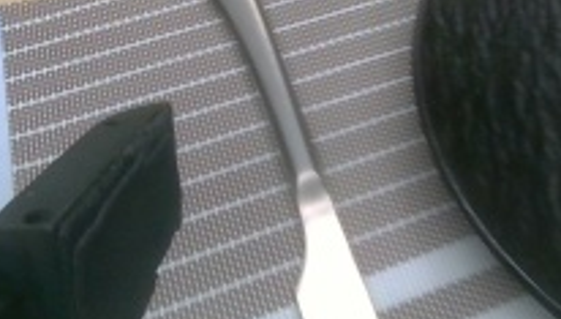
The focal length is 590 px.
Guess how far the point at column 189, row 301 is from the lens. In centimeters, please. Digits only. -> 18.6
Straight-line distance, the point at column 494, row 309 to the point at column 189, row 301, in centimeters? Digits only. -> 9.1
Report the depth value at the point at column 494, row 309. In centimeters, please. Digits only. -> 17.7
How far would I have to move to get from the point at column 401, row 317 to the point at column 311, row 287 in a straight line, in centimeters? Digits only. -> 2.8
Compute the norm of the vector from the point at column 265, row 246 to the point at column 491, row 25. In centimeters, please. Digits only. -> 11.0
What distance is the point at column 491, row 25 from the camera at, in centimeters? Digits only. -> 20.3
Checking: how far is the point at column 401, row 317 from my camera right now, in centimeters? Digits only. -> 17.8
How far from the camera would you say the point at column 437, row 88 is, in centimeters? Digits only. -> 18.6
